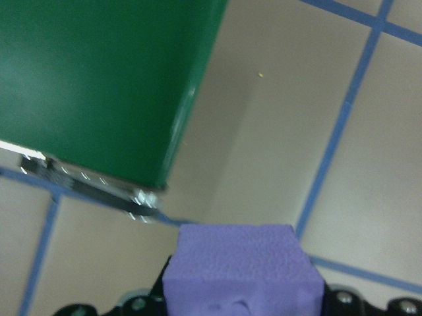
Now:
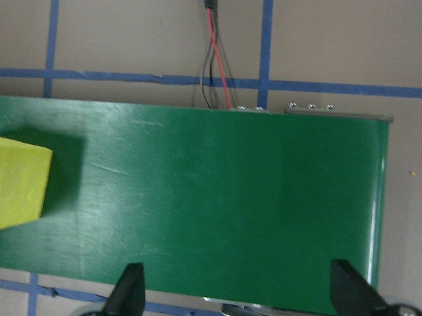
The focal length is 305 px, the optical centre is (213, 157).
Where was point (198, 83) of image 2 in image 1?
out of view
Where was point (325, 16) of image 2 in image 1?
out of view
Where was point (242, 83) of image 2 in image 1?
out of view
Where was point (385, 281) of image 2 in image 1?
[205, 171]
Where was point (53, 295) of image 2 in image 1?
out of view
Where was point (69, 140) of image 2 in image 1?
out of view
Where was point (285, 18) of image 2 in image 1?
out of view
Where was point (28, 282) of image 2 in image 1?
out of view
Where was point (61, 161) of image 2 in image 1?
out of view
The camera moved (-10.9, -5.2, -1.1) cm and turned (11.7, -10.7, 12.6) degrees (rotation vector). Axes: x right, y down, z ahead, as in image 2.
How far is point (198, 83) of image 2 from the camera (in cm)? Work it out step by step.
Same point in image 1: out of view, so can't triangulate
Estimated depth: about 31.6 cm
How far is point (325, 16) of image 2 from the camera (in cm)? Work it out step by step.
Same point in image 1: out of view, so can't triangulate
Estimated depth: about 30.1 cm
